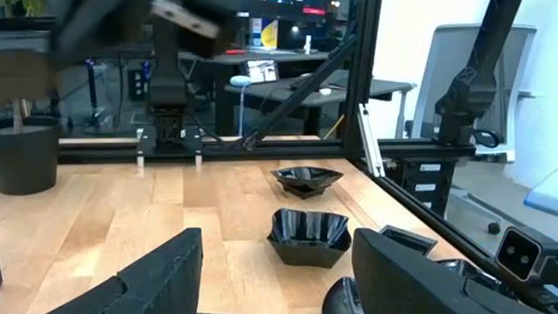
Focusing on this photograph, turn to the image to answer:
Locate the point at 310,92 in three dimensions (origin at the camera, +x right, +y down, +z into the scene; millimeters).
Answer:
(60, -127, 797)

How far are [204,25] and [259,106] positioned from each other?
96.8 cm

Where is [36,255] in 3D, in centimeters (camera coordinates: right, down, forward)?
(-27.3, 11.1, 41.5)

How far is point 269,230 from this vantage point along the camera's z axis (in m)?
0.517

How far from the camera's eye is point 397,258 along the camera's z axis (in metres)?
0.086

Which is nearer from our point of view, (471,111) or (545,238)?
(545,238)

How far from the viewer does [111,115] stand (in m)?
3.089

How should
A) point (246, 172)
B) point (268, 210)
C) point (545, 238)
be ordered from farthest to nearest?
point (246, 172), point (268, 210), point (545, 238)

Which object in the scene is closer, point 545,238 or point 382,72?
point 545,238

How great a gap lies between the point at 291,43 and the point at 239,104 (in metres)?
0.559

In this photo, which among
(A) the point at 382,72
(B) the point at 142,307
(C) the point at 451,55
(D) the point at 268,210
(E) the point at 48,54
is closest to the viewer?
(B) the point at 142,307

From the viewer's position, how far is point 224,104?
1.372 metres

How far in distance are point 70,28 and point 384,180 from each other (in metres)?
0.583

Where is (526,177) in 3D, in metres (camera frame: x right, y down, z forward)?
(1.621, 0.140, 2.728)

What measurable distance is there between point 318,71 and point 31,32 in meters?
0.612

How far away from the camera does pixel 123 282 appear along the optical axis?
0.068 m

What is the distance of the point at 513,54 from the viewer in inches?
53.79

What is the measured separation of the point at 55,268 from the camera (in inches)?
15.66

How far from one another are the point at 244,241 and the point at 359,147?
1.353ft

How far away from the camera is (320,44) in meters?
1.730

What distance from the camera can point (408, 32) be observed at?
264.9 cm

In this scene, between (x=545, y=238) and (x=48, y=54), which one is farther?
(x=545, y=238)

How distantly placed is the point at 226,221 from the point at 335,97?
46.0 centimetres
